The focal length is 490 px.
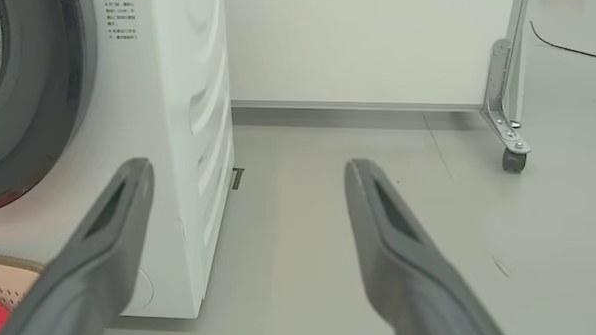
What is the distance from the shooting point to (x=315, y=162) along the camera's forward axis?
1.11 metres

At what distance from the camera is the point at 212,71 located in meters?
0.76

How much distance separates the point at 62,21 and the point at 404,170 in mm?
792

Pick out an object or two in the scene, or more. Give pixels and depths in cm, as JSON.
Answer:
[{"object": "castor", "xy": [515, 157], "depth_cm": 105.0}]

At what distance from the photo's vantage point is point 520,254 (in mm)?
846

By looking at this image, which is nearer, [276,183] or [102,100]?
[102,100]

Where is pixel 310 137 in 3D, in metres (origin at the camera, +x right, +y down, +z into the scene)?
(0.025, -0.072, 1.211)

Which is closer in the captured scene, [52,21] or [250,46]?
[52,21]

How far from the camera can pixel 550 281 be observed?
0.79m

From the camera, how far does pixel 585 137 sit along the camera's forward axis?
119.6 centimetres

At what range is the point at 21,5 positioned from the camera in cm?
42.1

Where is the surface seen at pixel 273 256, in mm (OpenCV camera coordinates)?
(-44, 149, 828)

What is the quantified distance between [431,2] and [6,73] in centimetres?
86.2

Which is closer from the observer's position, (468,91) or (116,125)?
(116,125)

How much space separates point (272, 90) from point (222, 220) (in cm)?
39.2

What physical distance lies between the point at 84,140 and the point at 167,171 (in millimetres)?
100

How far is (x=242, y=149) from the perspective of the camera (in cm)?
115.3

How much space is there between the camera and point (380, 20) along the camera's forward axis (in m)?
1.08
